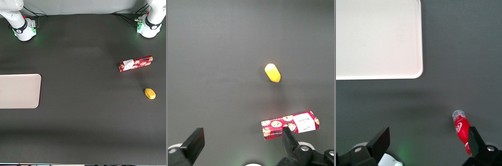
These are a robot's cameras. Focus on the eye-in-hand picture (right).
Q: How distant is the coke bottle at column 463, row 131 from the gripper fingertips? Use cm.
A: 27.0 cm
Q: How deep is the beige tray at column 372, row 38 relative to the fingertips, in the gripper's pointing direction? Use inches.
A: 11.4 in
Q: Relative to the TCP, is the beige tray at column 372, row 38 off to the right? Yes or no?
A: No
